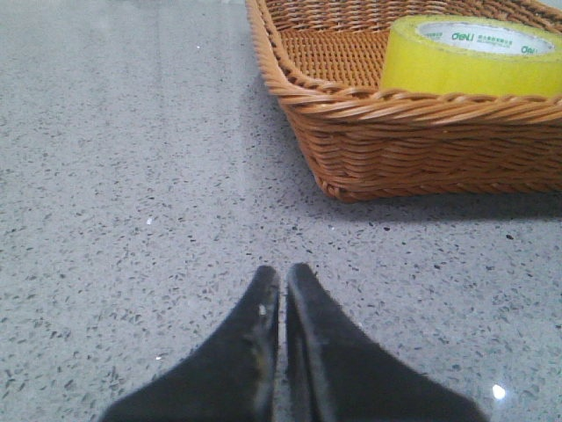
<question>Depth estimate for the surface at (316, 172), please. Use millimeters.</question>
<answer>223 millimeters</answer>
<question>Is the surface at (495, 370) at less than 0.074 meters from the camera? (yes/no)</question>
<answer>No</answer>
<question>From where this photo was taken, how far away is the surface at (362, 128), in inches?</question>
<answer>6.9 inches</answer>
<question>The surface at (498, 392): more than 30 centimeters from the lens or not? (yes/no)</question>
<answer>No</answer>
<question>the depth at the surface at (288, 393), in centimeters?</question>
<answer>14.1 centimeters</answer>
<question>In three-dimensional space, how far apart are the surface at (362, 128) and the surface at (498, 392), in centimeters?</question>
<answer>10.4 centimeters</answer>
